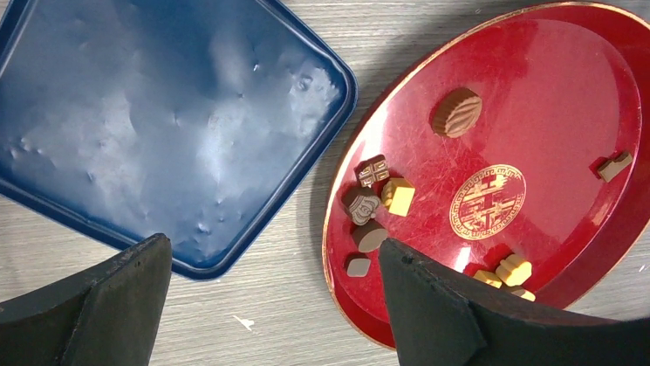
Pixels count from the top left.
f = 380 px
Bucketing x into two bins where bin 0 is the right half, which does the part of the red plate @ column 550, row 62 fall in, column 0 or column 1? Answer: column 0
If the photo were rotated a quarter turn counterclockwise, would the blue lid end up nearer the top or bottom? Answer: bottom
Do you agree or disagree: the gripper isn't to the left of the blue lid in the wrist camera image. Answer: agree
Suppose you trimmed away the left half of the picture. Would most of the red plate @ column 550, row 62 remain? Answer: yes
